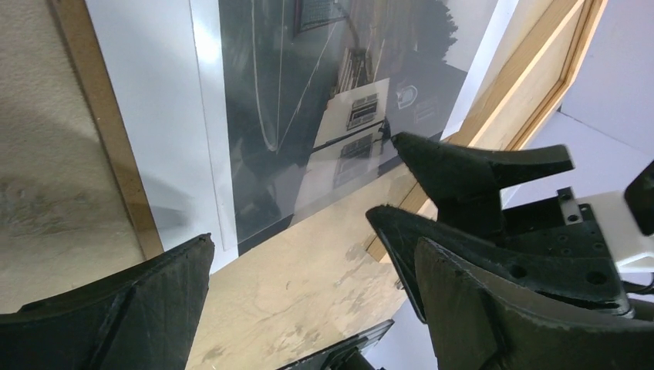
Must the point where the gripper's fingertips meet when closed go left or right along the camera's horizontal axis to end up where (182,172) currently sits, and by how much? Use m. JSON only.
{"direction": "left", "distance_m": 0.054}

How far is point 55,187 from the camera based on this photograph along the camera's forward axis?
109 mm

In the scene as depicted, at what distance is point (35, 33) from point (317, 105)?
0.362 feet

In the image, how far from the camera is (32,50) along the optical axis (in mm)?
86

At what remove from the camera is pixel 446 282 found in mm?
107

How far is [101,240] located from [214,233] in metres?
0.052

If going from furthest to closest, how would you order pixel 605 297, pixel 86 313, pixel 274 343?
1. pixel 274 343
2. pixel 605 297
3. pixel 86 313

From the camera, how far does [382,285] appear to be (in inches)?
21.69

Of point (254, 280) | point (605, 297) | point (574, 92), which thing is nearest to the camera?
point (605, 297)

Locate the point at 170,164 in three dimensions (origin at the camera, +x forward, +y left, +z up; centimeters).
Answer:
(13.0, 6.4, 0.9)

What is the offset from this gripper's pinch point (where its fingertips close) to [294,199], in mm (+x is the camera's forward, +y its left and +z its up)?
(58, 15, 17)

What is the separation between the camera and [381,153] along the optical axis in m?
0.250

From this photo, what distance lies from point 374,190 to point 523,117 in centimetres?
42.0

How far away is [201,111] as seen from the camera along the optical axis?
126 mm

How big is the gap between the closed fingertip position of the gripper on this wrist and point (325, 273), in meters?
0.192

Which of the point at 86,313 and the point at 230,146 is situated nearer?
the point at 86,313

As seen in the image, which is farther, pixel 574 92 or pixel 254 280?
pixel 574 92

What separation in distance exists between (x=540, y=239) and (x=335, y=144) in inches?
5.33

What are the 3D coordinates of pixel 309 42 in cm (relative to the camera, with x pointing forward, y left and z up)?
(14.3, 1.0, 6.3)

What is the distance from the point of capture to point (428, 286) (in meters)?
0.126

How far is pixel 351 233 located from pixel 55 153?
0.246 m

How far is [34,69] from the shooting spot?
0.289ft

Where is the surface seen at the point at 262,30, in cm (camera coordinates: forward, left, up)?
(12.4, 2.6, 5.9)

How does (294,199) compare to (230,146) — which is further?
(294,199)

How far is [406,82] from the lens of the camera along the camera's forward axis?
0.717ft

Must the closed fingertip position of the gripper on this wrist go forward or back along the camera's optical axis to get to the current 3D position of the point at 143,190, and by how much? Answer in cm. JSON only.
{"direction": "back", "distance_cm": 1.9}

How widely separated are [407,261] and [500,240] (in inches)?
2.76
